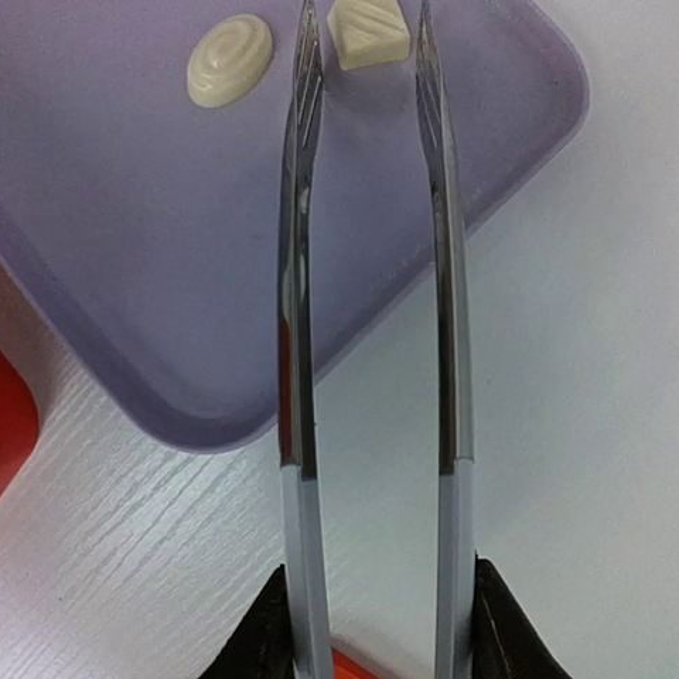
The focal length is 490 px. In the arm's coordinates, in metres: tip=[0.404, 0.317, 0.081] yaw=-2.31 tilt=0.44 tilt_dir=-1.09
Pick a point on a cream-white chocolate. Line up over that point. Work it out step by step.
Cream-white chocolate: at (231, 60)
Spot straight below the gripper: (344, 471)
Gap right in the picture ≈ -0.039 m
Gap up in the picture ≈ 0.146 m
Picture right, in the arm's axes = (cos(yaw), sin(yaw)) = (cos(-2.31), sin(-2.31)) = (-0.674, -0.739)
Picture up, in the arm's axes = (-sin(yaw), cos(yaw)) = (0.739, -0.674)
Move = gap right × picture right + gap up × picture up = -0.039 × (-0.674, -0.739) + 0.146 × (0.739, -0.674) = (0.134, -0.070) m
Target = tip + move = (0.404, 0.317) + (0.134, -0.070) = (0.538, 0.247) m
Distance to move = √(0.134² + (-0.070)²) = 0.151 m
Lined up before the move (within 0.02 m)? 0.151 ≥ 0.02, so no
